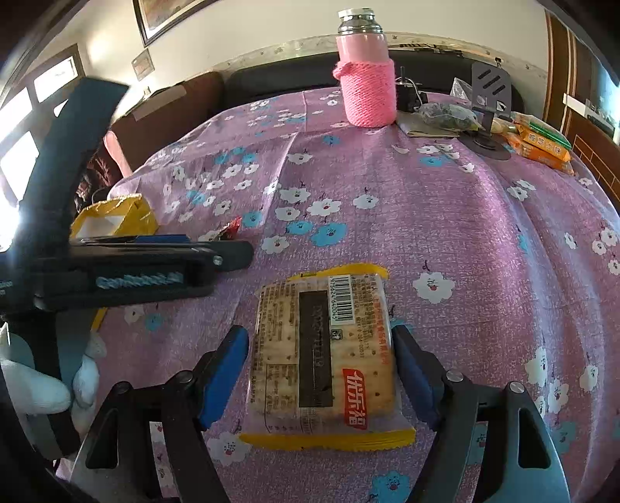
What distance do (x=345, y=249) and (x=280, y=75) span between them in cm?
147.2

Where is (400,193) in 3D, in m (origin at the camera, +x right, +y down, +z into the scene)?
(0.071, -0.061, 0.185)

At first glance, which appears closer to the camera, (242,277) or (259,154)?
(242,277)

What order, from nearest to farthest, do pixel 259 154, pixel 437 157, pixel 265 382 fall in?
pixel 265 382, pixel 437 157, pixel 259 154

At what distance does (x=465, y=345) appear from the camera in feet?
0.348

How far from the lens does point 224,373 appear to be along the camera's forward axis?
0.078m

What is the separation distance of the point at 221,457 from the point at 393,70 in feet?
1.353

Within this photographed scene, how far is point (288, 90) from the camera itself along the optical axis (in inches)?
44.13

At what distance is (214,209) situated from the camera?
21.8 centimetres

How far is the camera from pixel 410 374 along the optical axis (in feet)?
0.260

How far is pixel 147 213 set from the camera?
20.5 cm

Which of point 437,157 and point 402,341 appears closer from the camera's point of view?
point 402,341

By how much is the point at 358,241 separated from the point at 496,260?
0.328 feet

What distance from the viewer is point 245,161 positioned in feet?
0.862

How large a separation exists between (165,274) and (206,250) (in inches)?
1.14

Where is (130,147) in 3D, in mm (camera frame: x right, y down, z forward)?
(-996, -637, 866)

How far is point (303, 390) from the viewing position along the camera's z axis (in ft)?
0.291

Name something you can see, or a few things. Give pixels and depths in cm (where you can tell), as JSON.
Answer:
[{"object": "dark bag", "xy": [445, 112], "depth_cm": 23.7}, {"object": "yellow-edged cracker packet", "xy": [324, 355], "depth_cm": 9.8}, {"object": "pink knit-sleeved flask", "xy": [367, 86], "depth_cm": 23.7}, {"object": "black stand", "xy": [490, 100]}]
